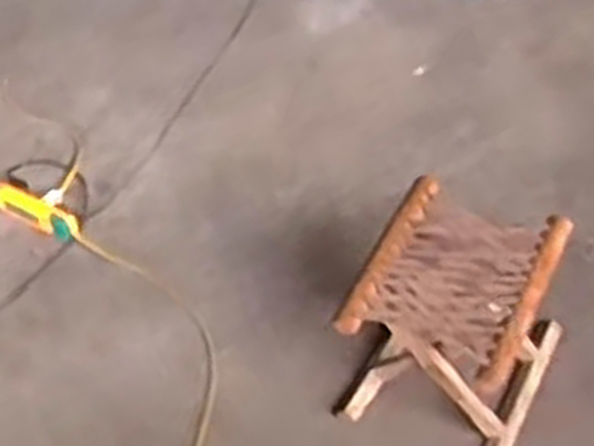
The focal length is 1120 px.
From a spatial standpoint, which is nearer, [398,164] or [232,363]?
[232,363]

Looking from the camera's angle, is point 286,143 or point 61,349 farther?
point 286,143

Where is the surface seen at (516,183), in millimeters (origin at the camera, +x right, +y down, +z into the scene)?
(401, -73, 2073)

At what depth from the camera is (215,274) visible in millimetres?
1959

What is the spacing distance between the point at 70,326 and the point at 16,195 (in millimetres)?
346

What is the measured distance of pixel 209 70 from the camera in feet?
7.56

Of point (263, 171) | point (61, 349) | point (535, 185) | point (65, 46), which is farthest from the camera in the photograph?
point (65, 46)

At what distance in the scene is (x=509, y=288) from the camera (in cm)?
157.5

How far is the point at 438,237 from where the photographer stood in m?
1.63

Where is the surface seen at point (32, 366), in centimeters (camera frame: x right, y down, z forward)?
(-44.8, 24.3, 187.9)

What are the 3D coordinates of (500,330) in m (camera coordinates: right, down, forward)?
(0.271, 0.142, 1.517)

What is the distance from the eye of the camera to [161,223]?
6.625 ft

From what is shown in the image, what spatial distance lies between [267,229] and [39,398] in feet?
1.81

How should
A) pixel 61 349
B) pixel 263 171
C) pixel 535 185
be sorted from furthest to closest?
pixel 263 171, pixel 535 185, pixel 61 349

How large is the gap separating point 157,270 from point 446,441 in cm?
60.4

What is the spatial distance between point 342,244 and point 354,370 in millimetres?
365

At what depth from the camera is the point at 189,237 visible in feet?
6.50

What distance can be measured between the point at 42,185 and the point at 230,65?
462mm

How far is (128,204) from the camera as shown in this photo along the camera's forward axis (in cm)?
206.1

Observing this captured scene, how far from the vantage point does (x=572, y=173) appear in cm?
199.1

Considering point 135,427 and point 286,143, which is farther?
point 286,143

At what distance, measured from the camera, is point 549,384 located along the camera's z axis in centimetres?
170.1

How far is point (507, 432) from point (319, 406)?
0.30m
